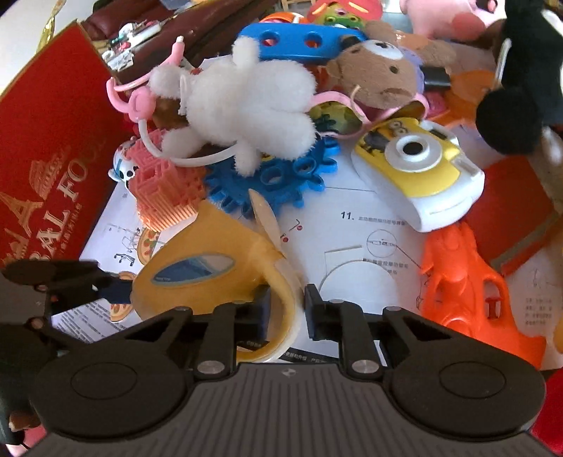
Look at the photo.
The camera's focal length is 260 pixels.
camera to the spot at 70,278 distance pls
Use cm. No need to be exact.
13 centimeters
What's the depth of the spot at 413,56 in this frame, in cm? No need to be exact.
16 centimeters
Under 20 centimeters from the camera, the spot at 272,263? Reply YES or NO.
YES
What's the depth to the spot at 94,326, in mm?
187 millimeters
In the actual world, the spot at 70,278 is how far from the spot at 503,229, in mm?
297 millimeters
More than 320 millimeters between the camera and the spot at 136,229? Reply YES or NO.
NO
